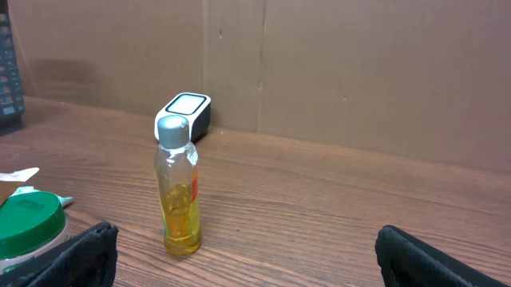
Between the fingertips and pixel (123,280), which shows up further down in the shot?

pixel (123,280)

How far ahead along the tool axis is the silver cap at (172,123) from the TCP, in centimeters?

16.5

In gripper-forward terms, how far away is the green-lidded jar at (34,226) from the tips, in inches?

4.1

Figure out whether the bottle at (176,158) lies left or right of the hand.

left

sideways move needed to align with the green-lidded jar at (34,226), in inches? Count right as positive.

-7.7

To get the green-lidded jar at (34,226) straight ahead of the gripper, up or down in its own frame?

down

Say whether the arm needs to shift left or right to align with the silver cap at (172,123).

left

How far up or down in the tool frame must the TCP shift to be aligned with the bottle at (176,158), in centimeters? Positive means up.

-5.2

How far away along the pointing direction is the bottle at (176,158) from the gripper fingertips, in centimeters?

15.8

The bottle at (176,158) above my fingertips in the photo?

yes

